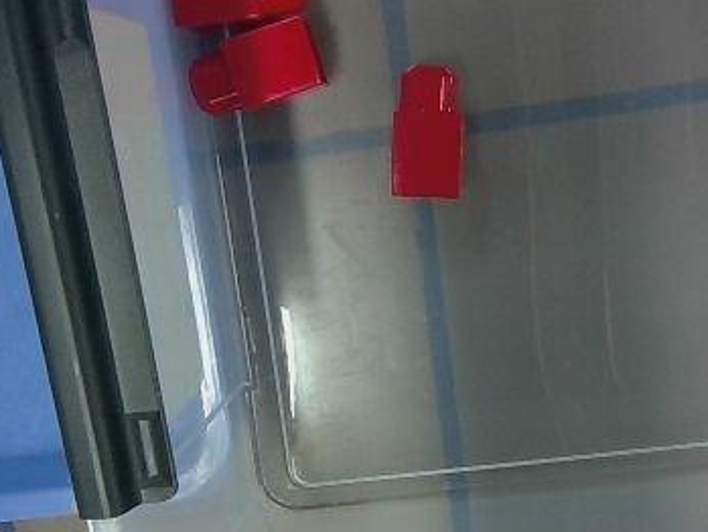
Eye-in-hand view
Q1. I want to know how far the surface at <327, 506> is from the camera. Answer in cm. Roughly is fine. Answer in a sentence.
A1. Along the camera's viewing axis, the surface at <327, 506> is 48 cm out.

Q2. please estimate depth for the surface at <487, 403>
Answer in cm. Roughly is fine. Answer in a sentence.
A2. Looking through the camera, the surface at <487, 403> is about 47 cm away.

Q3. depth of the surface at <429, 208>
Answer in cm. Roughly is fine. Answer in a sentence.
A3. The z-distance from the camera to the surface at <429, 208> is 46 cm.

Q4. Give the depth of the surface at <522, 110> relative to the camera. Answer in cm. Roughly is fine. Answer in a sentence.
A4. Looking through the camera, the surface at <522, 110> is about 45 cm away.

Q5. Estimate, in the real 3D scene, the distance from the surface at <487, 403> to the surface at <627, 370>. Answer in cm. Roughly is fine. Answer in a sentence.
A5. The surface at <487, 403> and the surface at <627, 370> sit about 7 cm from each other.

Q6. How far back from the lens is the surface at <635, 468> (cm)? Roughly is fine. Answer in a sentence.
A6. Seen from the camera, the surface at <635, 468> lies at a depth of 47 cm.

